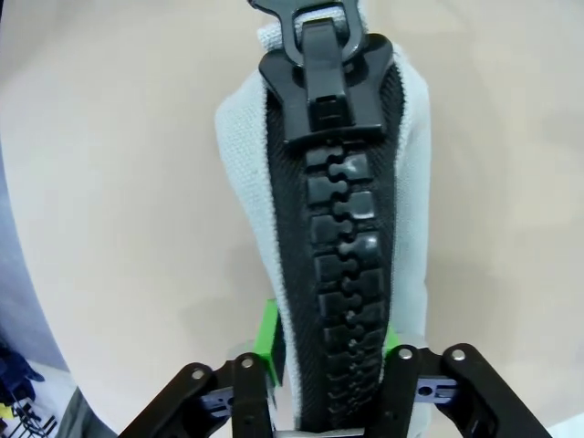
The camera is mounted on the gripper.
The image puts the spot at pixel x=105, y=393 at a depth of 220 mm.
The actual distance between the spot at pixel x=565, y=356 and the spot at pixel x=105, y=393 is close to 364 mm.
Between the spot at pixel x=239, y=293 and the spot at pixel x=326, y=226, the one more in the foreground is the spot at pixel x=326, y=226.
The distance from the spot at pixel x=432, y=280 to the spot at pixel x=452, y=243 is 22 mm.
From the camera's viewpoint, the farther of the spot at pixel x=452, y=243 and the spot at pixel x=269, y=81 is the spot at pixel x=452, y=243.
